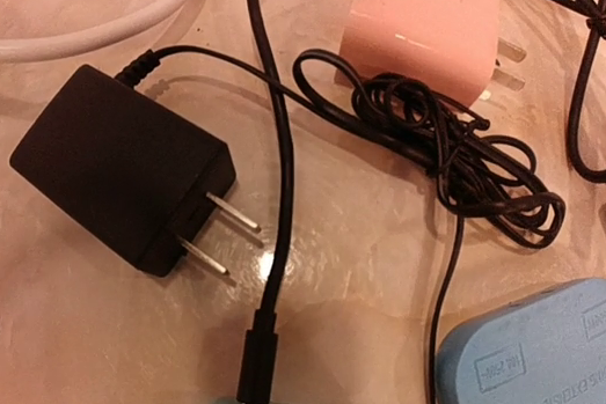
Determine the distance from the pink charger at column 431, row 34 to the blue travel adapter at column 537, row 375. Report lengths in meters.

0.093 m.

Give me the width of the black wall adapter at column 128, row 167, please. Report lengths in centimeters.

3.3 cm.

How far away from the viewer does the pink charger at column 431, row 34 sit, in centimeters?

9.0 cm.

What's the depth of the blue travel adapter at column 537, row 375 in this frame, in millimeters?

87 mm.

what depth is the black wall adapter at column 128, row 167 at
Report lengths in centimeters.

8.8 cm.

